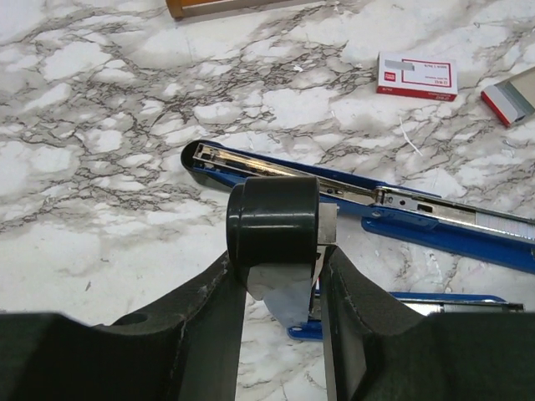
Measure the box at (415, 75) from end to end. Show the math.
Physical size ≈ 6.8 cm
Opposite edges: (378, 71), (456, 81)
Size in pixels = sqrt((456 - 378)^2 + (81 - 71)^2) = 79 px
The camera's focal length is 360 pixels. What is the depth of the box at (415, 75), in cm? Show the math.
Distance from the camera = focal length * physical size / size in pixels = 360 * 6.8 / 79 = 31.0 cm
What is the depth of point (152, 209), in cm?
27.0
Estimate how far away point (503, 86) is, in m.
0.315
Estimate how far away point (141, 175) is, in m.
0.280
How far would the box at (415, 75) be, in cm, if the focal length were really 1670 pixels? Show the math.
Distance from the camera = focal length * physical size / size in pixels = 1670 * 6.8 / 79 = 143.7 cm
